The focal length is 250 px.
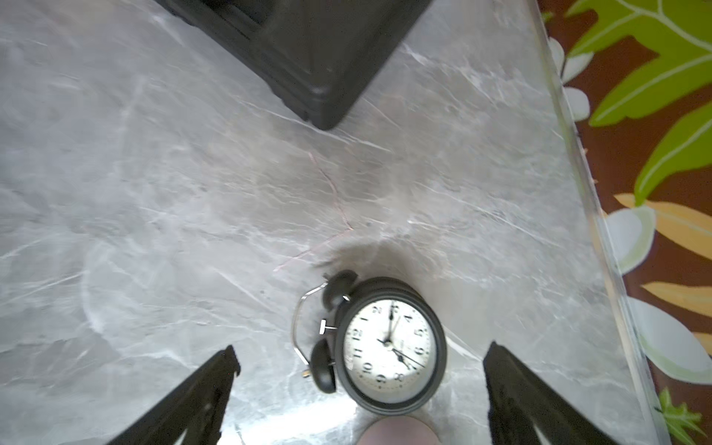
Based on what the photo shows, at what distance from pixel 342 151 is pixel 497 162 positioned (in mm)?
151

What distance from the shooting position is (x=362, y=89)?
0.751 feet

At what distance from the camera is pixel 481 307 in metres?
0.230

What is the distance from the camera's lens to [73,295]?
21.8cm

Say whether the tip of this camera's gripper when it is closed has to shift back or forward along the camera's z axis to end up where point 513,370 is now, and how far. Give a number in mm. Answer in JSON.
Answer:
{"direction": "back", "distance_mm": 20}

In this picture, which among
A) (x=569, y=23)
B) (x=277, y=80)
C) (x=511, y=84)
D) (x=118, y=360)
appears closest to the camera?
(x=277, y=80)

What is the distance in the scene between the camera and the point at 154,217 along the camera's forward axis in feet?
0.744

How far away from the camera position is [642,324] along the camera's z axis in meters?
0.273

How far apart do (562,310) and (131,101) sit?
44.5 cm

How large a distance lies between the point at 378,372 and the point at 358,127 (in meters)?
0.198

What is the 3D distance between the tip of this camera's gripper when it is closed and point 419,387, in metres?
0.120

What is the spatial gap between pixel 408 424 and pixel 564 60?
1.345 ft

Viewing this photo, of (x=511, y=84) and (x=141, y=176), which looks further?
(x=511, y=84)

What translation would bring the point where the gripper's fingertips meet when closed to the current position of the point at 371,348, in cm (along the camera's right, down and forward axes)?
(1.2, 3.9, 9.4)

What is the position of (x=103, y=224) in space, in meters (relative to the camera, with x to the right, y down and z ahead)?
(-0.226, 0.003, 0.224)

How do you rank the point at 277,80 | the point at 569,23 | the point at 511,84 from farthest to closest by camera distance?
the point at 569,23
the point at 511,84
the point at 277,80

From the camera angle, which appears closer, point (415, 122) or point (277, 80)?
point (277, 80)

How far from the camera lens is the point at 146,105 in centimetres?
23.6

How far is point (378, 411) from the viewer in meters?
0.175

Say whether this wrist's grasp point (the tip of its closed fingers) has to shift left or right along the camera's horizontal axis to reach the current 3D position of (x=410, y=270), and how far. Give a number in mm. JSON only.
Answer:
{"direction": "right", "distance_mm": 51}

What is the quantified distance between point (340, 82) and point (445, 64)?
13.3cm

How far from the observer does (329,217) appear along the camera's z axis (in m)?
0.233

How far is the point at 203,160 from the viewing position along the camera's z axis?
23.3 centimetres

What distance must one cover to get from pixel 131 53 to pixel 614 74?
479 mm

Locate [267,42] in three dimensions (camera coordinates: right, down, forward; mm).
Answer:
(-62, -119, 177)

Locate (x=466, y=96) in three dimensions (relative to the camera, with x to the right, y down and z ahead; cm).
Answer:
(11.2, -11.6, 24.9)
